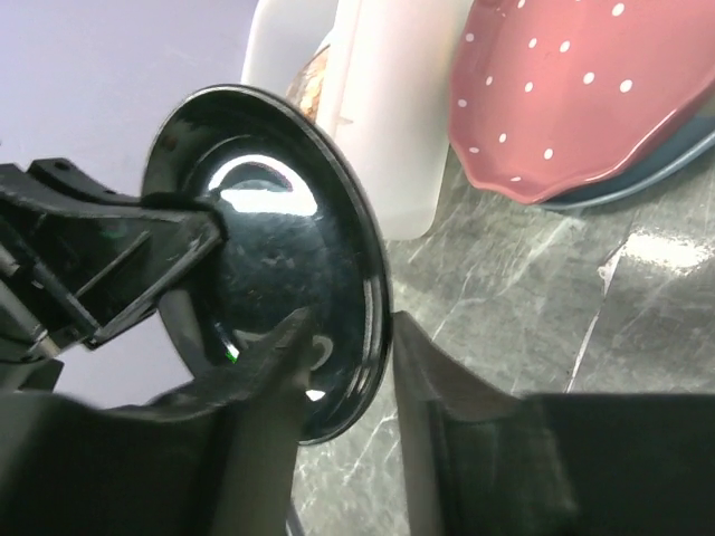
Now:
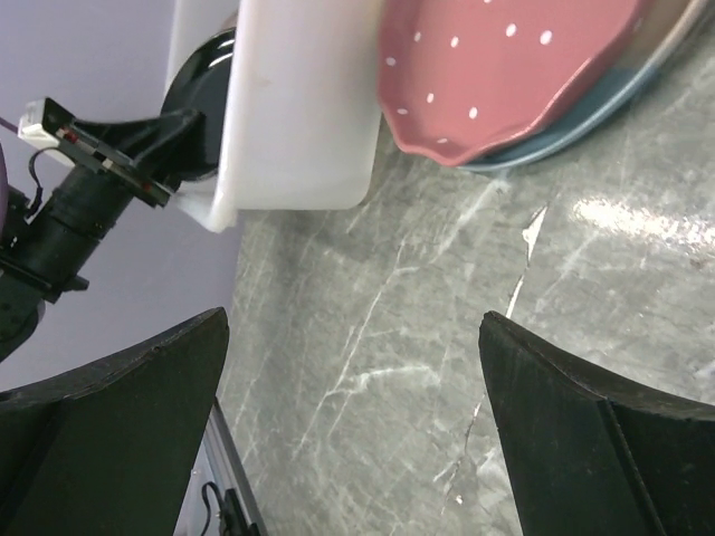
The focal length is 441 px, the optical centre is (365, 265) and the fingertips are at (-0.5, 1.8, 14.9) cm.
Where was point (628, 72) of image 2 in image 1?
[711, 120]
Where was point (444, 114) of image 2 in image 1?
[517, 154]
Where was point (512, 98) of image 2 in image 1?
[590, 142]
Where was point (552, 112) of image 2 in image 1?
[635, 157]
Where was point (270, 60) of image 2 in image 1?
[354, 102]
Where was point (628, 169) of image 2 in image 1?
[712, 211]
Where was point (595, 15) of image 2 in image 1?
[681, 67]
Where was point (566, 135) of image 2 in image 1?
[648, 178]
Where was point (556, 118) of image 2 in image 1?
[637, 163]
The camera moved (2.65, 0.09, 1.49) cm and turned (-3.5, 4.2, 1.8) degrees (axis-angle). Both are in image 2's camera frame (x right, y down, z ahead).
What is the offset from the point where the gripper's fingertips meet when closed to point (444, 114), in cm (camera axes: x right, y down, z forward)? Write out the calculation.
In image 1: (517, 154)
Lens distortion: small
Corrected for the turn = (517, 154) rotated by (3.5, -4.2, -1.8) degrees = (480, 123)
Disparity in x = 480 - 444 = 36 px
Pixels from centre = 480 - 365 = 115 px
Depth = (focal length · move right - pixels from centre · move ahead) / disparity = (441 · 2.65 - 115 · 1.49) / 36 = (1168.65 - 171.35) / 36 = 997.3 / 36 = 27.7 cm
Right of the camera = (x - centre x) · depth / focal length = (444 - 365) · 27.7 / 441 = 5.0 cm
Down from the camera = (y - centre y) · depth / focal length = (114 - 265) · 27.7 / 441 = -9.5 cm
Offset = (right, down, depth) - fingertips = (5.0, -9.5, 27.7) - (-0.5, 1.8, 14.9) = (5.5, -11.3, 12.8) cm
Between the fingers? no
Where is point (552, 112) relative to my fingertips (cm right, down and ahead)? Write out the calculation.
In image 1: (635, 157)
Lens distortion: small
Corrected for the turn = (635, 157) rotated by (3.5, -4.2, -1.8) degrees = (593, 125)
Disparity in x = 593 - 552 = 41 px
Pixels from centre = 593 - 365 = 228 px
Depth = (focal length · move right - pixels from centre · move ahead) / disparity = (441 · 2.65 - 228 · 1.49) / 41 = (1168.65 - 339.72) / 41 = 828.93 / 41 = 20.2 cm
Right of the camera = (x - centre x) · depth / focal length = (552 - 365) · 20.2 / 441 = 8.6 cm
Down from the camera = (y - centre y) · depth / focal length = (112 - 265) · 20.2 / 441 = -7.0 cm
Offset = (right, down, depth) - fingertips = (8.6, -7.0, 20.2) - (-0.5, 1.8, 14.9) = (9.1, -8.8, 5.3) cm
Between the fingers? no
